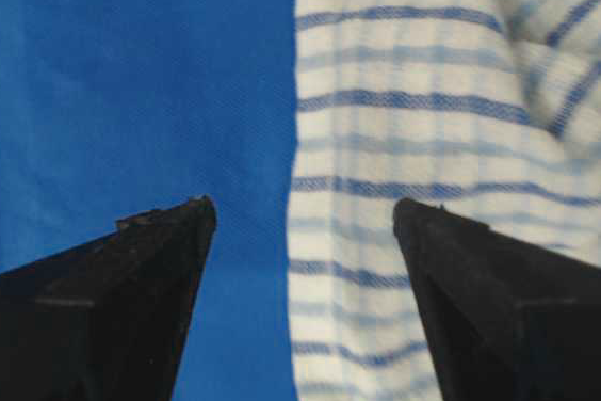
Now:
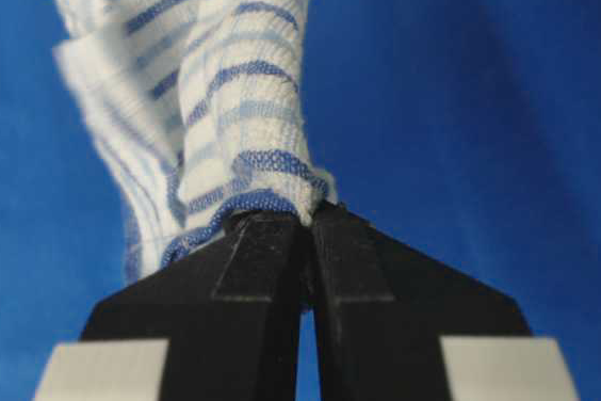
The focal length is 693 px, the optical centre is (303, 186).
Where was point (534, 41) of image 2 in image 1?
out of view
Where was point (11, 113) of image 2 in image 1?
out of view
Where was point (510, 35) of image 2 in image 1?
out of view
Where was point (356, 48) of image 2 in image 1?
out of view
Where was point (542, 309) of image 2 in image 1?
out of view
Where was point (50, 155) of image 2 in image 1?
[169, 20]
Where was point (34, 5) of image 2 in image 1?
out of view
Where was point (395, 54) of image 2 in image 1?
out of view
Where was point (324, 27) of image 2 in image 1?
out of view
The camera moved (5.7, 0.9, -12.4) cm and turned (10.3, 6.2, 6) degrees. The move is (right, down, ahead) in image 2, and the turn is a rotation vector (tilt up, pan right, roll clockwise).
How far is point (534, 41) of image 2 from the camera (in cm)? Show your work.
In image 1: out of view, so can't triangulate
Depth by eye ≈ 41.3 cm
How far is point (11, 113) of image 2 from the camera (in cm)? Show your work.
In image 1: out of view, so can't triangulate
Depth by eye ≈ 36.5 cm
